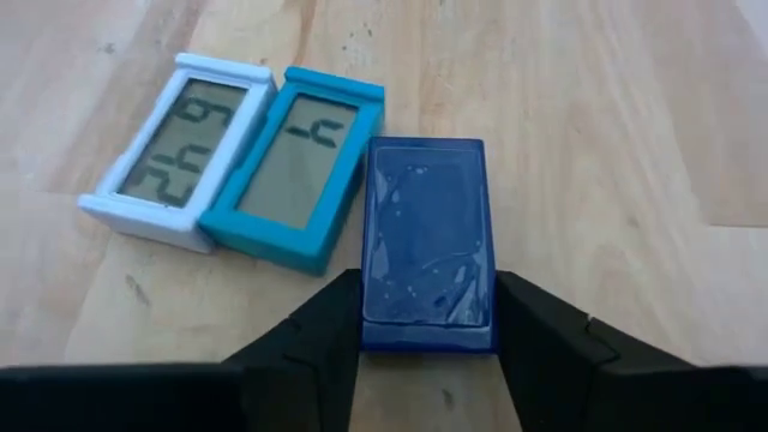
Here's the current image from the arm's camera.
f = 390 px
Input: With the gripper opened to 2 centimeters, will the dark blue box at (427, 240) fit between the fingers? (yes/no)
Output: no
Input: How long does the dark blue box at (427, 240) measure from end to end? Use centimetres. A rough figure will do. Tell me briefly.
Output: Measured along its longest side, the dark blue box at (427, 240) is about 6 centimeters.
Input: How far does the dark blue box at (427, 240) lie from the point of view of this shot? Use centimetres. A rough figure will do. Tell me briefly.
Output: Along the camera's viewing axis, the dark blue box at (427, 240) is 10 centimeters out.
